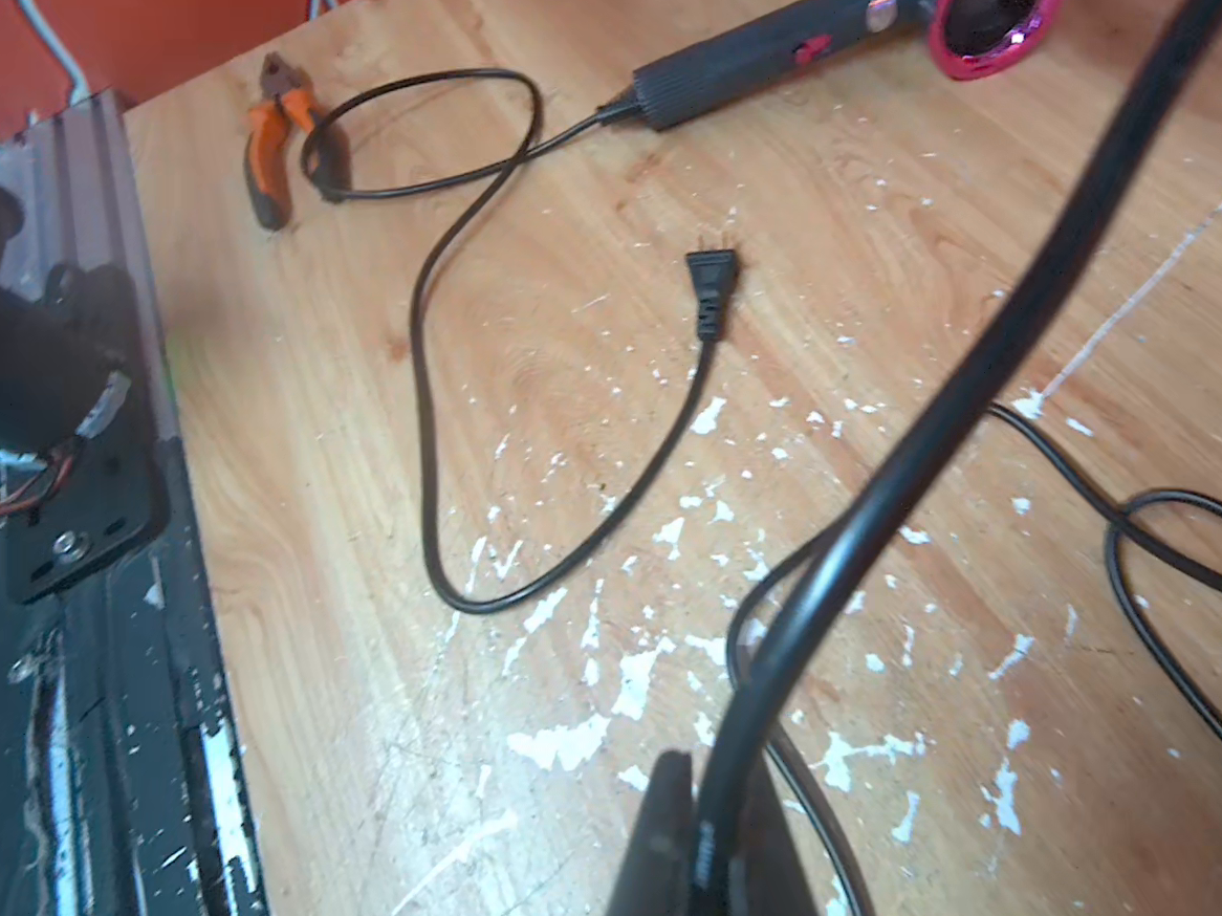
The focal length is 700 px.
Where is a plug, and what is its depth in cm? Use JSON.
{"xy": [715, 267], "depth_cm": 35.1}
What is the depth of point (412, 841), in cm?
25.8
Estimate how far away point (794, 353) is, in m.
0.338
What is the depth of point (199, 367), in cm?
39.2
